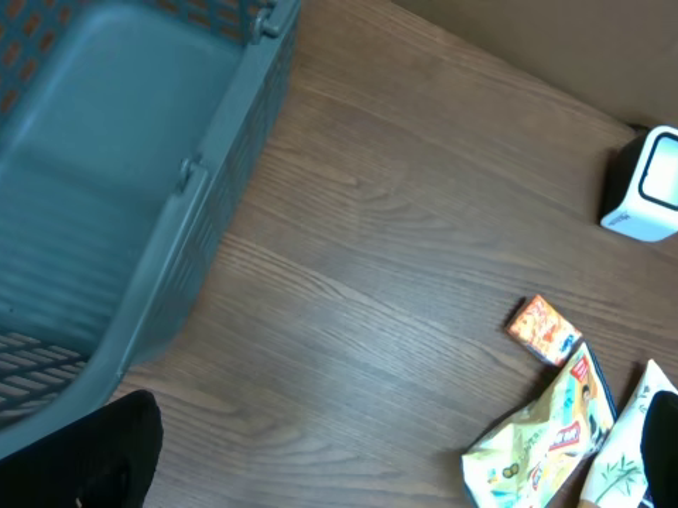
(1) Shift the hand to face the yellow snack packet @ (524,457): how much over and up or down in centimeters?
Solution: Right 13.6 cm; down 32.7 cm
(2) Suppose you drive the end effector forward by 50 cm. Would you still come up short of the yellow snack packet @ (524,457)? (yes/no)
Solution: No
